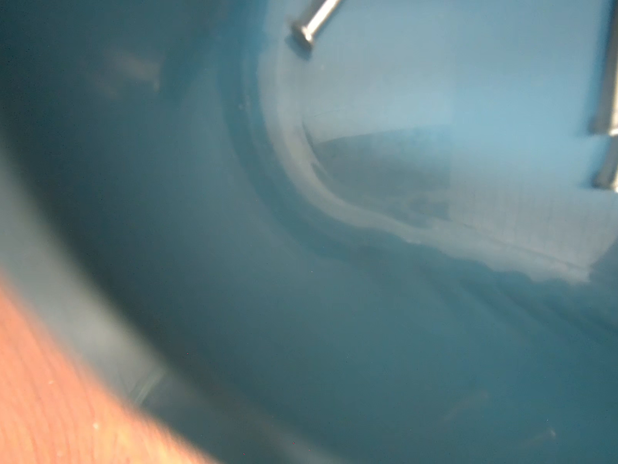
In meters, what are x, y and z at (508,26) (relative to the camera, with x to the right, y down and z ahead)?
(0.052, -0.050, 0.068)

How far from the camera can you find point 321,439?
8.7 cm

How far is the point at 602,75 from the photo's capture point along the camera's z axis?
2.81 inches

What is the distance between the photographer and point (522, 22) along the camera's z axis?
0.07m

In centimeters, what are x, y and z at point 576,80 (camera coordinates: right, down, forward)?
(7.2, -3.8, 7.1)

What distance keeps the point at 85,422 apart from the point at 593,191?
0.19m

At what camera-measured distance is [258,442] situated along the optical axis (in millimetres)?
63

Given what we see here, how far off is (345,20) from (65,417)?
15.6cm

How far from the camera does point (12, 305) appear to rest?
0.08 metres

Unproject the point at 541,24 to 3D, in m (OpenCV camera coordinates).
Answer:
(0.060, -0.050, 0.069)

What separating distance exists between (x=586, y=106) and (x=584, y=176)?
1.9 centimetres

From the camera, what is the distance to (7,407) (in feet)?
0.30

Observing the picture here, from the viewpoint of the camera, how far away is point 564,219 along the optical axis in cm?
8.4

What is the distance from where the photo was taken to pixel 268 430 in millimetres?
67

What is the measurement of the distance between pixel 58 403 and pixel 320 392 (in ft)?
0.31

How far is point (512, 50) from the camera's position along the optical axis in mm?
69

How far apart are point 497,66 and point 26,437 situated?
19.5 cm
